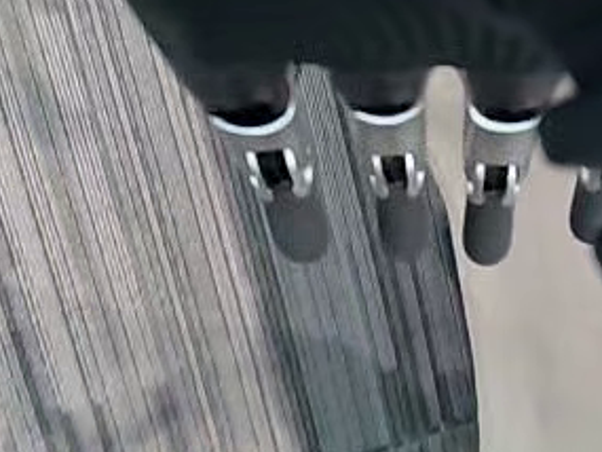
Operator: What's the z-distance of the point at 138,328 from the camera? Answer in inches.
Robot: Estimated at 23.7 inches.
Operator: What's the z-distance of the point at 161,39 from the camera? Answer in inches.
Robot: It's 3.7 inches away.
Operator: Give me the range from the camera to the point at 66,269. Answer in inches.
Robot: Somewhere near 23.5 inches.
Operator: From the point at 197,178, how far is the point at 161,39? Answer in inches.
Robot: They're about 20.8 inches apart.
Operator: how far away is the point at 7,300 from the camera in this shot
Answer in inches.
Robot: Looks like 23.2 inches.
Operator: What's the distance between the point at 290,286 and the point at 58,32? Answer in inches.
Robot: Looks like 11.1 inches.
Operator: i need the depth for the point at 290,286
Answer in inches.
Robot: I'd estimate 24.7 inches.
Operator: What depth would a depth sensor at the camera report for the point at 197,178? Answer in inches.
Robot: It's about 24.3 inches away.
